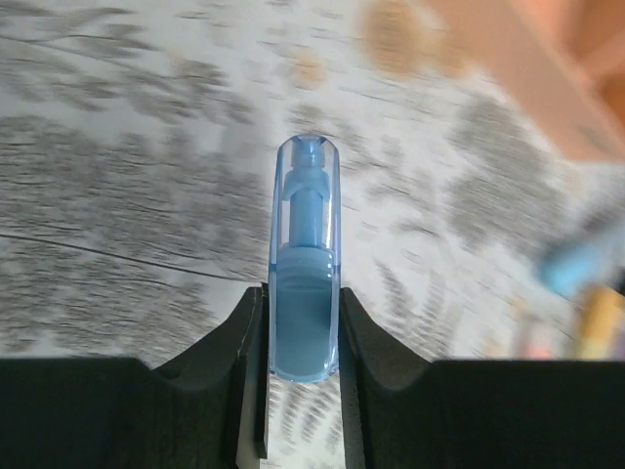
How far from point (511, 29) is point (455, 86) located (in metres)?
0.04

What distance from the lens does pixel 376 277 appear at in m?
0.22

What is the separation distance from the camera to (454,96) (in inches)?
8.91

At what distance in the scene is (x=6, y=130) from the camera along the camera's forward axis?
133 mm

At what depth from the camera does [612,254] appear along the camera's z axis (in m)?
0.33

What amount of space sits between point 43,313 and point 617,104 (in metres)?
0.34

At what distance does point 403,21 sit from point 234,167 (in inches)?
4.40

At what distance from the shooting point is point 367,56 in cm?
19.6

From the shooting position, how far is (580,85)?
212mm

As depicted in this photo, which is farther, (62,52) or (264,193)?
(264,193)

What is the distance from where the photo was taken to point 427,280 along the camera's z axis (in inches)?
9.22

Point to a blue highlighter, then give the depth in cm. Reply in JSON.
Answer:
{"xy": [305, 256], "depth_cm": 13.8}

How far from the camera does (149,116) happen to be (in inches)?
6.04

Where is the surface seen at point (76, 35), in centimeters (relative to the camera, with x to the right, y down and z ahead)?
(-7.9, -6.6, 13.9)

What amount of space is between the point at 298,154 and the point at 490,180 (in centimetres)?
15.7

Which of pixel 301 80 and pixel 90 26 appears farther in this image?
pixel 301 80

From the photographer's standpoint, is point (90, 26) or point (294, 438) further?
point (294, 438)

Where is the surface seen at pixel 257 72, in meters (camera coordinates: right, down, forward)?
(-0.023, -0.066, 0.171)
